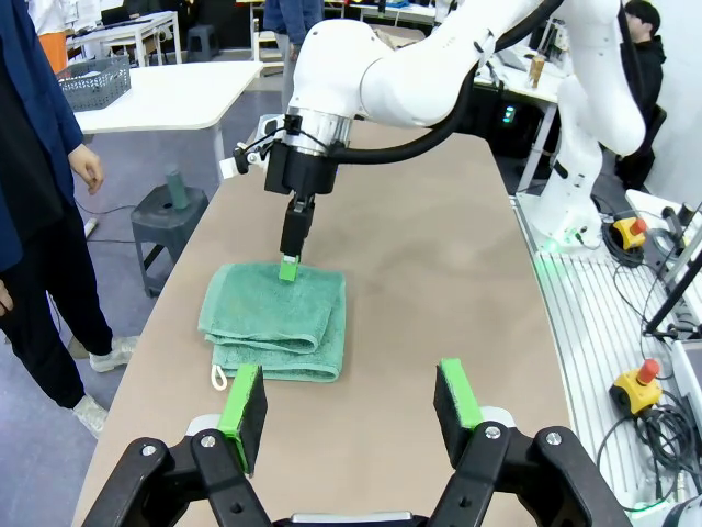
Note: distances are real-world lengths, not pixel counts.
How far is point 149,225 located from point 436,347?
1.247m

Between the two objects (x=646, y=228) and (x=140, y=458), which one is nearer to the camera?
(x=140, y=458)

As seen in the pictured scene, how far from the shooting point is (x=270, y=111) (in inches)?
119.31

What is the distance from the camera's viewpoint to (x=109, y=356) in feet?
4.384

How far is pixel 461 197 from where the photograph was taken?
0.783m

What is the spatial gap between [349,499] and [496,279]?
41.6 centimetres

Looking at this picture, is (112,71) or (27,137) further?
(112,71)

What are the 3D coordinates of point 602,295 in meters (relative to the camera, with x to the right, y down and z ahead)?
(0.604, 0.058, 0.816)

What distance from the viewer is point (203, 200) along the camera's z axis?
1.508 meters

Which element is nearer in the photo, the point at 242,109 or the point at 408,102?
the point at 408,102

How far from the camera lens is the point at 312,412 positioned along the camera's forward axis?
0.454m

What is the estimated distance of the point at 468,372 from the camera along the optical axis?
1.655ft

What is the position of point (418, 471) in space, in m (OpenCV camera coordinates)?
(0.079, 0.226, 0.408)

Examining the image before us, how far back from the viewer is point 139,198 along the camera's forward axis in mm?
2173

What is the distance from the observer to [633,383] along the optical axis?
0.580 metres

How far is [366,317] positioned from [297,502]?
0.269 m

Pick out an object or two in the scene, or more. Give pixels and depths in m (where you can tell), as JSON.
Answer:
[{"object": "dark grey mesh basket", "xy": [102, 82]}, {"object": "green towel", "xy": [280, 321], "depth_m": 0.509}]

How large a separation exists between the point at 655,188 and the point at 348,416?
3202 mm
